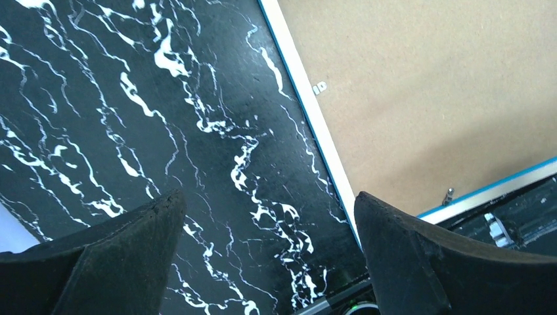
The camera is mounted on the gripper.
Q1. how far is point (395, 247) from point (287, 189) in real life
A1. 246 mm

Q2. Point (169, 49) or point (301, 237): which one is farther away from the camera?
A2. Point (301, 237)

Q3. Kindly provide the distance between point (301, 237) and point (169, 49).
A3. 267 mm

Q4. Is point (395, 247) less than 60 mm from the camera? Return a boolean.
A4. False

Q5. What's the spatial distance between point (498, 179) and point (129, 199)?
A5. 450 mm

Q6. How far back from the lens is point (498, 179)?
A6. 347 mm

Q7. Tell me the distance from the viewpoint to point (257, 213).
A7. 350 mm

